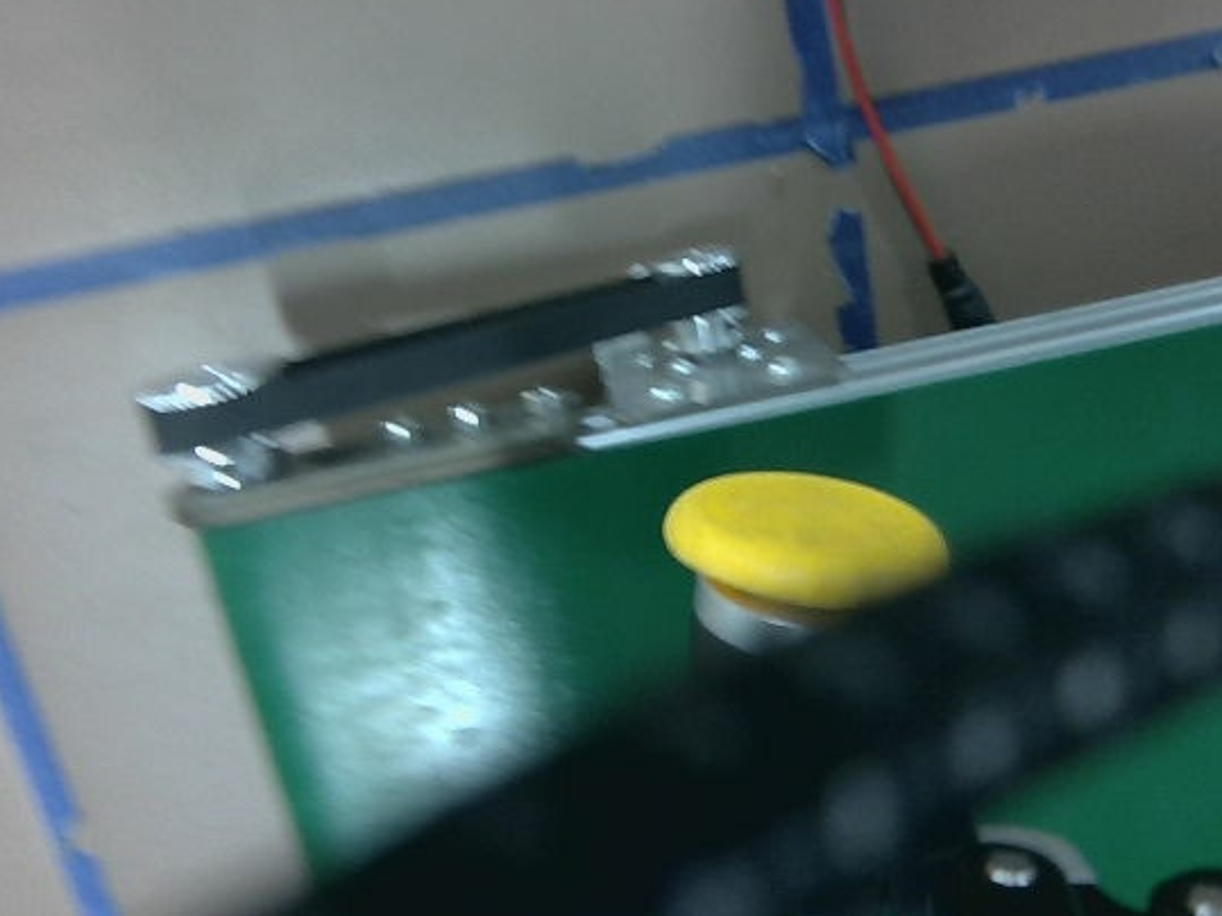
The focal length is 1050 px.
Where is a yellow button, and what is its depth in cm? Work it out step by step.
Pixel: (805, 543)
Opposite edges: (697, 580), (894, 498)
Size in pixels = sqrt((894 - 697)**2 + (580 - 498)**2) = 213 px
Real size ~ 3.6 cm
Depth = focal length * real size / size in pixels = 1050 * 3.6 / 213 = 17.7 cm
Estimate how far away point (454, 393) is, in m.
0.216
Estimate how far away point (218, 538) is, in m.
0.206
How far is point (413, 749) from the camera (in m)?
0.222
